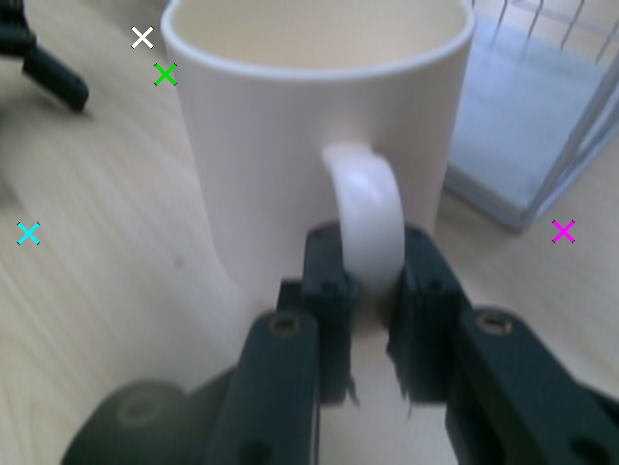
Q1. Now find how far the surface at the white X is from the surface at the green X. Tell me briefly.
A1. Estimated: 63mm.

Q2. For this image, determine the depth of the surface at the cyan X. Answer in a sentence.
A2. That's 228mm.

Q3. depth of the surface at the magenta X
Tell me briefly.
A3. Close to 213mm.

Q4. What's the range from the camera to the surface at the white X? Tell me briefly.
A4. Somewhere near 350mm.

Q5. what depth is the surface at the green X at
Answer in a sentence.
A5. It's roughly 315mm from the lens.

